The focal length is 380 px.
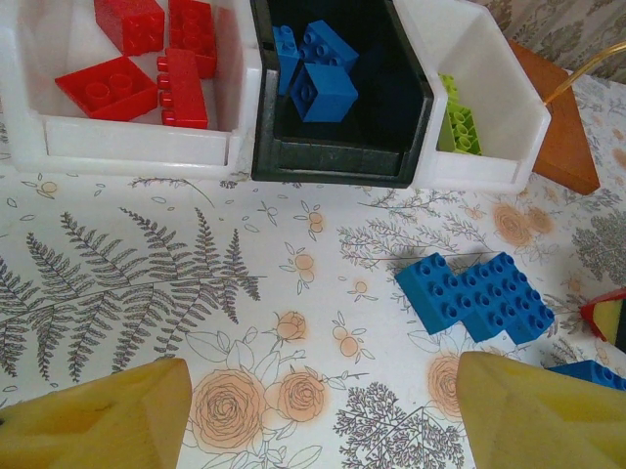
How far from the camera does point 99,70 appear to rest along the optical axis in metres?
0.232

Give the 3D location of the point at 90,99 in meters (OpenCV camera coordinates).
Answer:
(-0.135, -0.081, 0.225)

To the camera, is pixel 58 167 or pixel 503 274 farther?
pixel 503 274

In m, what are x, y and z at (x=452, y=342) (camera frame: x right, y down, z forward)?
(0.096, 0.076, 0.267)

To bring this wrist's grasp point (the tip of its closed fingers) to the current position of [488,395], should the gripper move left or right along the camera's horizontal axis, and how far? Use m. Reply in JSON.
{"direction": "right", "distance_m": 0.034}

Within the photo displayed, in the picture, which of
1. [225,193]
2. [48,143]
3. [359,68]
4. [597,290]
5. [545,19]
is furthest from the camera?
[545,19]

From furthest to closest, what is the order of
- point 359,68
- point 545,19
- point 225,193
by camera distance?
point 545,19 → point 359,68 → point 225,193

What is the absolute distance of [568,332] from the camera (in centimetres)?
31.3

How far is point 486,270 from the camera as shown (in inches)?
11.01

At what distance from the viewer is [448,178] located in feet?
0.965

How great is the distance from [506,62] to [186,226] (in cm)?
30.2

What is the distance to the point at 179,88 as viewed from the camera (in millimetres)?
241

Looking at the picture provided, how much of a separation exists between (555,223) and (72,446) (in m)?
0.425

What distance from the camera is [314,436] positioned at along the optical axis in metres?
0.207

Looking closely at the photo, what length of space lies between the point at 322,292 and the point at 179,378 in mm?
164

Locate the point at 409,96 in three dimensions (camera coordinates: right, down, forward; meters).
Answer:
(0.066, -0.098, 0.268)

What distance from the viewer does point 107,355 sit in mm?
189

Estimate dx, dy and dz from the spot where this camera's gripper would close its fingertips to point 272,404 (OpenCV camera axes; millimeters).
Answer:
(-26, 58, 113)

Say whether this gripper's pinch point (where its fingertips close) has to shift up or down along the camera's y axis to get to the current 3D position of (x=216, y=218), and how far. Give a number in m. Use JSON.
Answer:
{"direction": "up", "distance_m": 0.045}

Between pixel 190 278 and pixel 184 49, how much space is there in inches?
6.66

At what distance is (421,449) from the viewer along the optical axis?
22.4cm

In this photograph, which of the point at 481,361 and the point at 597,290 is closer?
the point at 481,361

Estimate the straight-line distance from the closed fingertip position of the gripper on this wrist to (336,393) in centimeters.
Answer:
14.1

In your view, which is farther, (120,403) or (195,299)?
(195,299)

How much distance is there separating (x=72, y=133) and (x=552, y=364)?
1.165 feet

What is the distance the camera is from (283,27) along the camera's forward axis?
28.9cm

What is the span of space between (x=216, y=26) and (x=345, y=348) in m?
0.250
